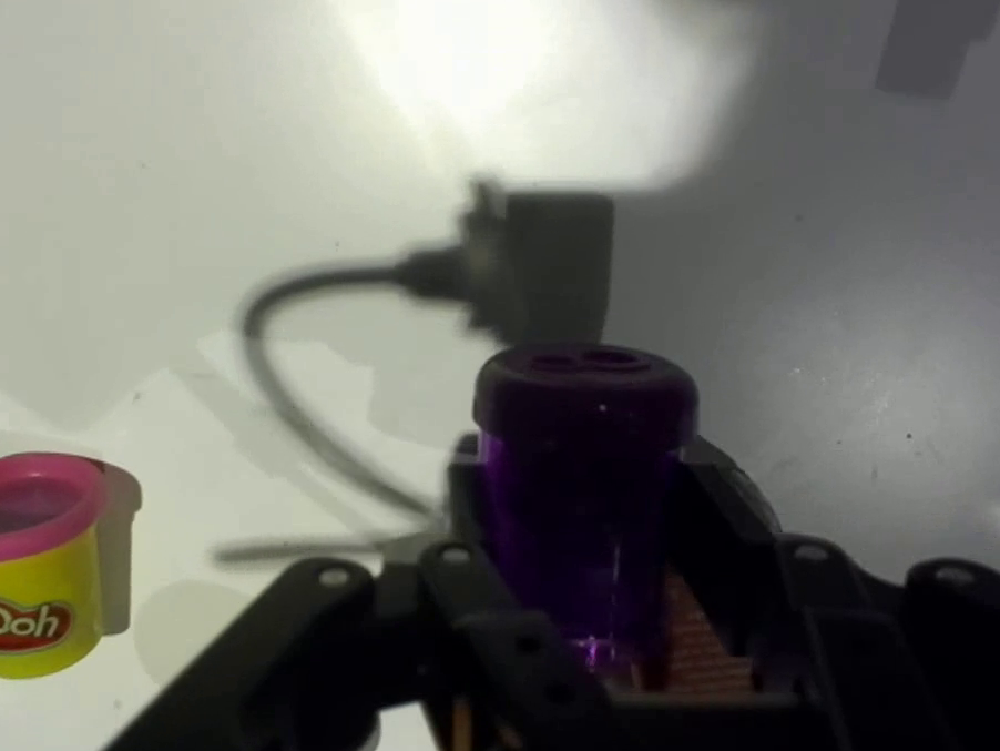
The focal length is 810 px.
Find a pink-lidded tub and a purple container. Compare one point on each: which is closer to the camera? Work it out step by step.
Pink-lidded tub: at (18, 571), depth ≈ 22.8 cm
Purple container: at (584, 406), depth ≈ 15.0 cm
Depths: 15.0 < 22.8
Closer to the camera: purple container
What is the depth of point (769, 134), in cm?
21.0
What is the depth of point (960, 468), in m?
0.230
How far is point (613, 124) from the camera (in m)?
0.214
